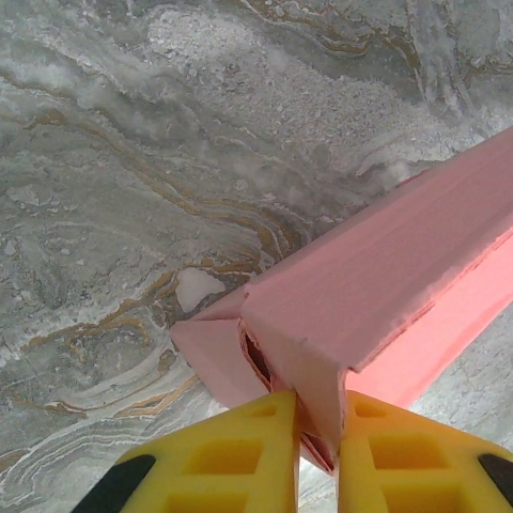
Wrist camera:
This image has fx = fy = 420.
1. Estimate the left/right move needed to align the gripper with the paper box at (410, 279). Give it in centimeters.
right 1.7 centimeters
